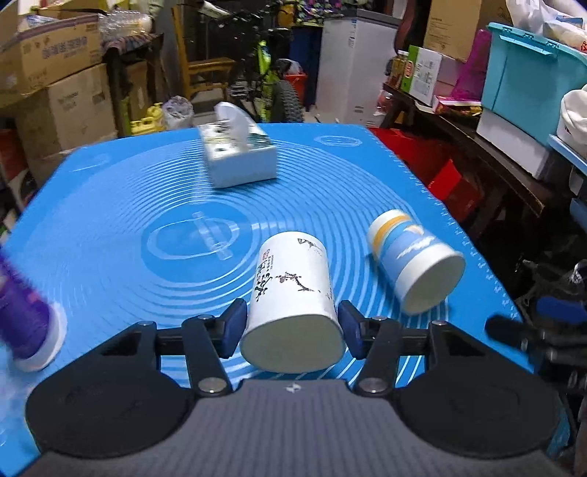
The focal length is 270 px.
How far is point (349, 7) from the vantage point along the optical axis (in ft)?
4.449

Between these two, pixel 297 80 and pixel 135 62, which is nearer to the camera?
pixel 135 62

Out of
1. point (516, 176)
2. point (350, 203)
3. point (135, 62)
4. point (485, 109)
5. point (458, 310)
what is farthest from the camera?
point (135, 62)

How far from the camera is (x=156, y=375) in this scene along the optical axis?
0.186 feet

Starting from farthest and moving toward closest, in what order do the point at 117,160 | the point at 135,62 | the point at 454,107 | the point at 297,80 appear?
the point at 297,80 → the point at 135,62 → the point at 454,107 → the point at 117,160

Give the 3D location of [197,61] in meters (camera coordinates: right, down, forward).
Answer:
(-0.734, -1.346, 1.669)

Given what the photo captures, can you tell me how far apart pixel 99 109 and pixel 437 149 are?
4.447 ft

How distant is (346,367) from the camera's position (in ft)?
0.613

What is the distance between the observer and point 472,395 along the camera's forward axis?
0.153ft

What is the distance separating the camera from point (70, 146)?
0.685 m

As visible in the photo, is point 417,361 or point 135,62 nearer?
point 417,361

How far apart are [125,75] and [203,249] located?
1.347m

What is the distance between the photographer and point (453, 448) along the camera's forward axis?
3.4 centimetres

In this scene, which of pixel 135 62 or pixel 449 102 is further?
pixel 135 62

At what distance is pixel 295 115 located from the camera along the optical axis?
0.664 meters

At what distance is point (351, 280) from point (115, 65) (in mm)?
1285

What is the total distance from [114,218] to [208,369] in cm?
31.1

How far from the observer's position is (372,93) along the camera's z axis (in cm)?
125.1

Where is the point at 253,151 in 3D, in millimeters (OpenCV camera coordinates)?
(-51, -109, 329)

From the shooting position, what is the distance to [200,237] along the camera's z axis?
10.98 inches

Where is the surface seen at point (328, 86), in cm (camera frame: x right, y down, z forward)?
(21.8, -97.3, 154.1)

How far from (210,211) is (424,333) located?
274 millimetres

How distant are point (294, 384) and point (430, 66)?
1.052m
